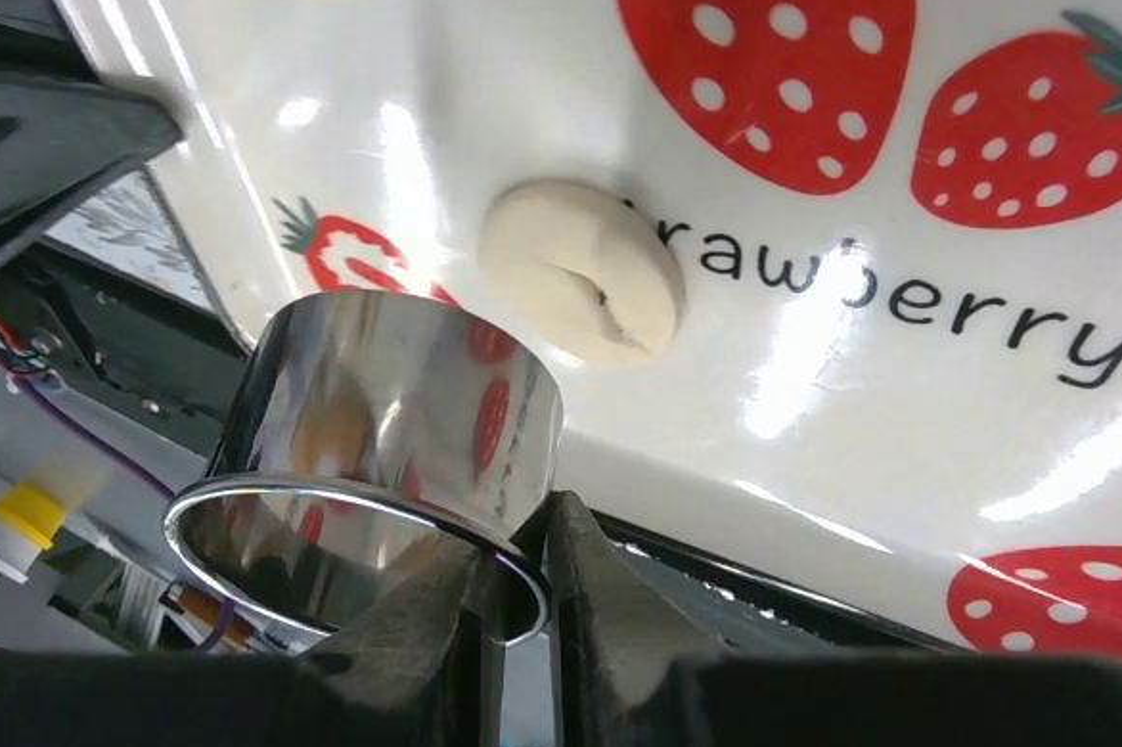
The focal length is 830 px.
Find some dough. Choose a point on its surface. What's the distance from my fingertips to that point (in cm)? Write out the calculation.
Where the fingertips would meet: at (527, 502), depth ≈ 14.9 cm
Dough: at (577, 265), depth ≈ 19.0 cm
Ahead = object depth - fingertip depth = 19.0 - 14.9 = 4.1 cm
Right of the fingertips ≈ 1.1 cm
Down from the fingertips ≈ -4.9 cm
Distance = √(ahead² + right² + down²) = √(4.1² + 1.1² + (-4.9)²) = 6.5 cm
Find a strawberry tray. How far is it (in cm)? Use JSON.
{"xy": [962, 142], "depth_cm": 12.9}
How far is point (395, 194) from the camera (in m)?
0.202
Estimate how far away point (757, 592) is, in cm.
26.6
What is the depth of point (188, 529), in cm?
13.4
